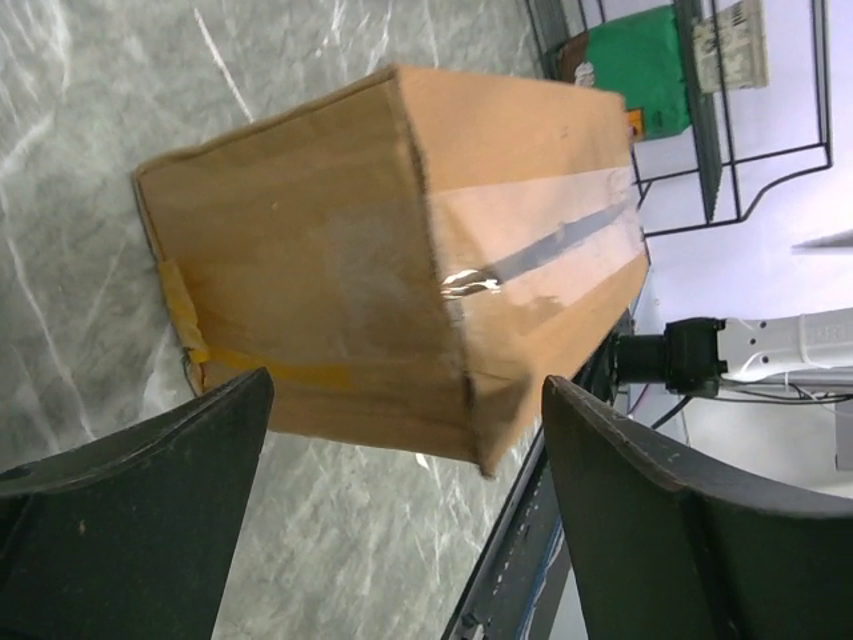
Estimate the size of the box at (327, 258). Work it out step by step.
Physical span: about 23.9 cm
Edges: (148, 239), (639, 291)
Apparent span = sqrt((639 - 148)^2 + (291 - 239)^2) = 494 px
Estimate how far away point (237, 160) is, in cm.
16.2
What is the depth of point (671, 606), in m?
0.071
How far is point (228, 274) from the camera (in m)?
0.183
